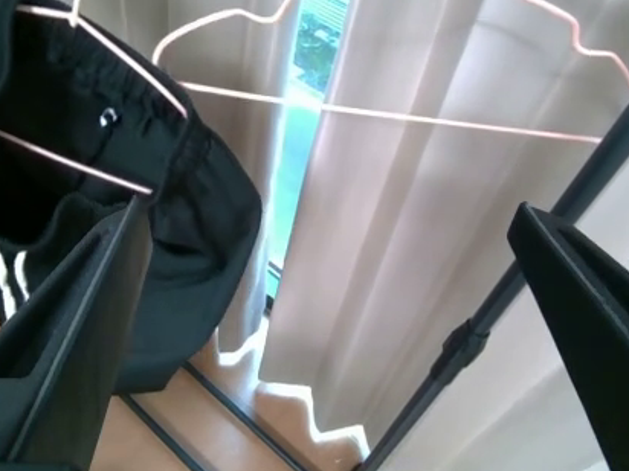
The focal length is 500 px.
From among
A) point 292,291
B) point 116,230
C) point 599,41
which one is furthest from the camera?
point 292,291

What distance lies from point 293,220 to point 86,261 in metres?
0.739

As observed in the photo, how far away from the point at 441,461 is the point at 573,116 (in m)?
0.848

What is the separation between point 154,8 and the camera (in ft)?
2.779

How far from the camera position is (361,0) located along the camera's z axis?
0.598m

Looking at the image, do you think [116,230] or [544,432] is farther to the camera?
[544,432]

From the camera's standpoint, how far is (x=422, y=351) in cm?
93.9

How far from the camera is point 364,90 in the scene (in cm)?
67.3

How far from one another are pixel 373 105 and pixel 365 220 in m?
0.226

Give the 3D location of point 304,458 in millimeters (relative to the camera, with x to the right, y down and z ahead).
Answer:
(-26, 555, 1211)

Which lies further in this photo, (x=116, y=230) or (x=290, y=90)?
(x=290, y=90)

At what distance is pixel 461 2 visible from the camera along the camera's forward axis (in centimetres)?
53.5

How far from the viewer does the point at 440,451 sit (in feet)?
3.522

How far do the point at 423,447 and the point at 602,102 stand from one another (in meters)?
0.799

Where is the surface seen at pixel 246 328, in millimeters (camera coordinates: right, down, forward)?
(-178, 243, 1272)

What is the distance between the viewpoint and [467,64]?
554 millimetres

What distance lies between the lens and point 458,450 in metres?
1.053

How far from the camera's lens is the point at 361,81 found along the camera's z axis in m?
0.663

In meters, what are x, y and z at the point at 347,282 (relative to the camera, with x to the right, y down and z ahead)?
(0.063, 0.093, 0.971)

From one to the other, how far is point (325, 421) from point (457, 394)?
0.436 meters

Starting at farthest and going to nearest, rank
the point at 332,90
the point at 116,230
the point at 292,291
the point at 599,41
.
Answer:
the point at 292,291, the point at 332,90, the point at 599,41, the point at 116,230

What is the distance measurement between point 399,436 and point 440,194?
33.4 centimetres

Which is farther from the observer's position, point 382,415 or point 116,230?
point 382,415
